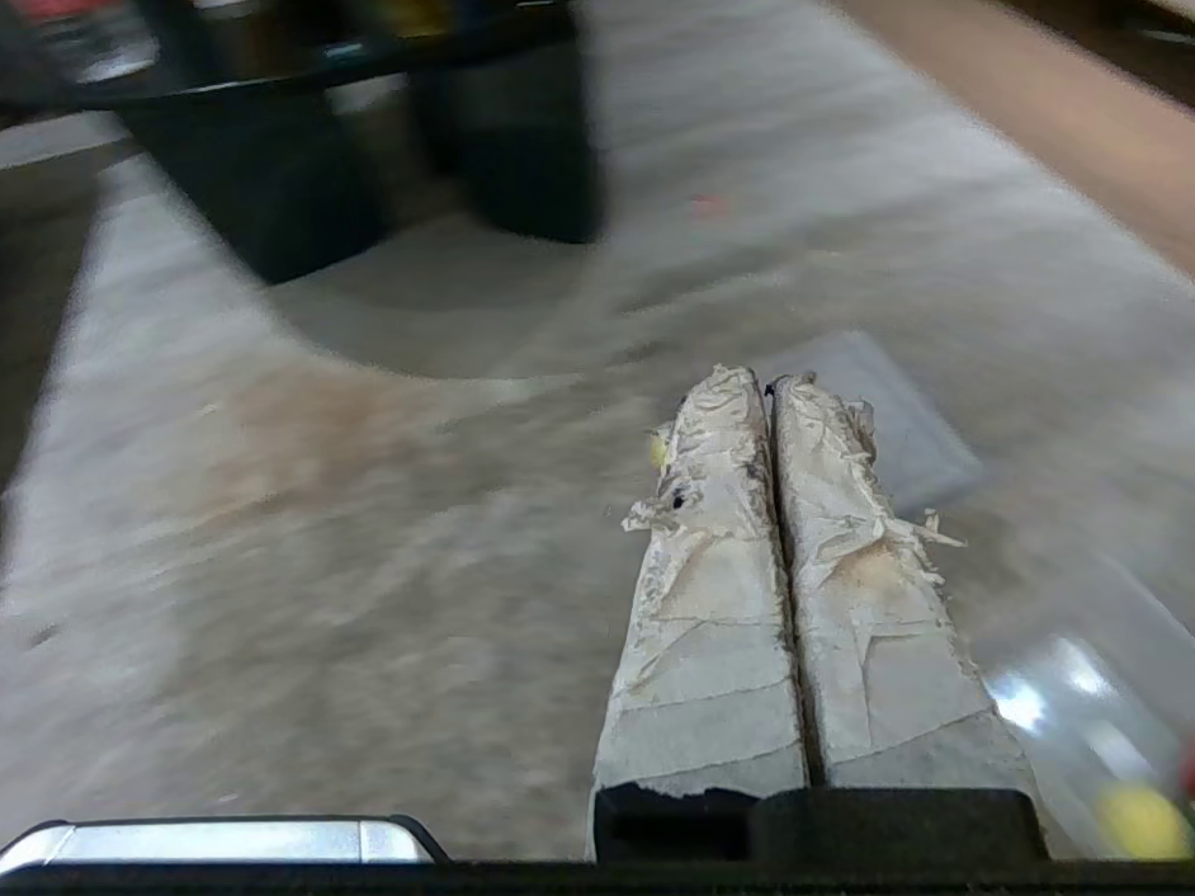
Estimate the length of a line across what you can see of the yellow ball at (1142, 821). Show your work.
Real size ≈ 5.9 cm
Opposite edges: (1103, 821), (1185, 821)
Size in pixels = 1185 - 1103 = 82 px
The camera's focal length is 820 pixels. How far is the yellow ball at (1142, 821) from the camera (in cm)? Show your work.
Distance = focal length · real size / size in pixels = 820 · 5.9 / 82 = 59.0 cm
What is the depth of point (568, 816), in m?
0.702
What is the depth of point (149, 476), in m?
1.028
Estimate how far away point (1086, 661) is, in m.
0.744
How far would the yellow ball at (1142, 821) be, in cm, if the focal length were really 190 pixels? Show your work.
Distance = focal length · real size / size in pixels = 190 · 5.9 / 82 = 13.7 cm
